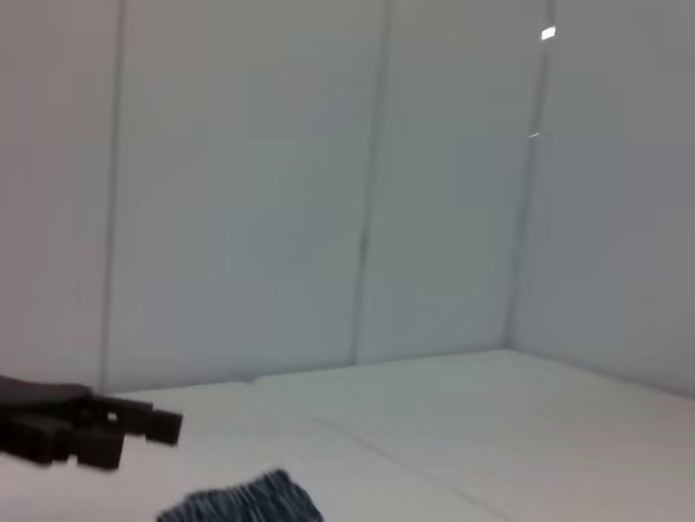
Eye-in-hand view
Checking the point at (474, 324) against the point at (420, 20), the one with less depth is the point at (420, 20).
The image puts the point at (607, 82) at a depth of 1141 millimetres.
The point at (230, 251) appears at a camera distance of 892 millimetres.
